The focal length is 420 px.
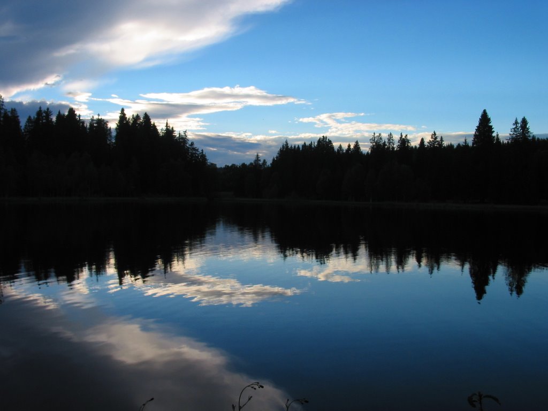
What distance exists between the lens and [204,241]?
32844 millimetres

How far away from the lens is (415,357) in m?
10.1

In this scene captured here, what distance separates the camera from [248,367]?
9305 mm

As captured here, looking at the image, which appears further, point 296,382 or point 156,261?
point 156,261

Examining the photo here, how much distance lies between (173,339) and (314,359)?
3808 millimetres

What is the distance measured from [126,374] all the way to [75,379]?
100 centimetres

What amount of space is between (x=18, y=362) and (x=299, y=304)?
28.1 feet

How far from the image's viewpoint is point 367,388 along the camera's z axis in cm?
849

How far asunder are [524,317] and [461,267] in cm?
932

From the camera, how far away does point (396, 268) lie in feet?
73.8

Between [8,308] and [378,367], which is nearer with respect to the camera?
[378,367]

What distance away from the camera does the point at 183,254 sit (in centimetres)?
2588

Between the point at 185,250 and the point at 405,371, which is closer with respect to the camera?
the point at 405,371

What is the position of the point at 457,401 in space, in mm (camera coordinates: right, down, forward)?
(3517, 3742, 8031)

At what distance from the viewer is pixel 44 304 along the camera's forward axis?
14141 mm

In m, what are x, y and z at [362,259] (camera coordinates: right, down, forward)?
(5.31, 3.26, 25.17)

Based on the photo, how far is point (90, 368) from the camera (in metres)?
9.09

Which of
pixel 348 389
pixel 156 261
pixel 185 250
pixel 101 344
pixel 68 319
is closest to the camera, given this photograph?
pixel 348 389

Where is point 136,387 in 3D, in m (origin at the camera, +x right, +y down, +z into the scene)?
(-2.70, 3.58, 8.26)

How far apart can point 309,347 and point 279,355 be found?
3.29 ft

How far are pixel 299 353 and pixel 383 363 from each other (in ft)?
6.50

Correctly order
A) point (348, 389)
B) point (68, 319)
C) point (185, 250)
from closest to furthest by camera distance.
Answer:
point (348, 389) < point (68, 319) < point (185, 250)

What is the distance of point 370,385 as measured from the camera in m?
8.61
